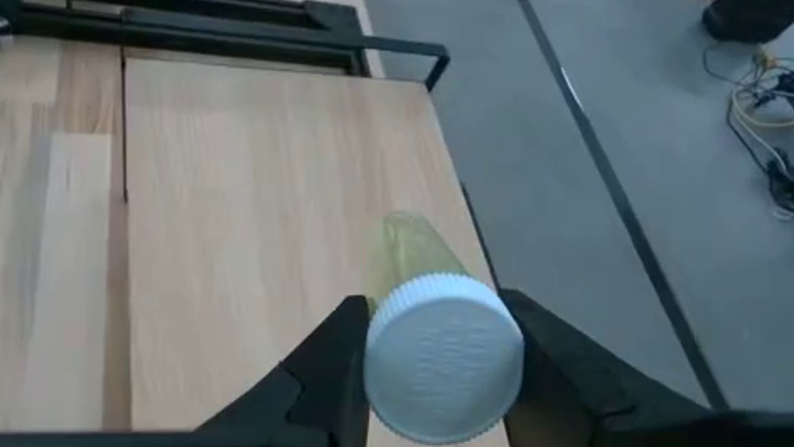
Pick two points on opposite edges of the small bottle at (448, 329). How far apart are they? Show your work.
True size ~ 2.4 cm
Edges: (369, 327), (519, 332)
Apparent size = sqrt((519 - 369)**2 + (332 - 327)**2) = 150 px
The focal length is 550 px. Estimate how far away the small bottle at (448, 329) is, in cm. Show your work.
Depth = focal length * true size / apparent size = 550 * 2.4 / 150 = 8.8 cm
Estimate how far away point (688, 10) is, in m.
3.004
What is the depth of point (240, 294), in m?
0.270
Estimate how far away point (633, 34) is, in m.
2.665
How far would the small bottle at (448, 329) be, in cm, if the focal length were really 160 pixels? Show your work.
Depth = focal length * true size / apparent size = 160 * 2.4 / 150 = 2.6 cm
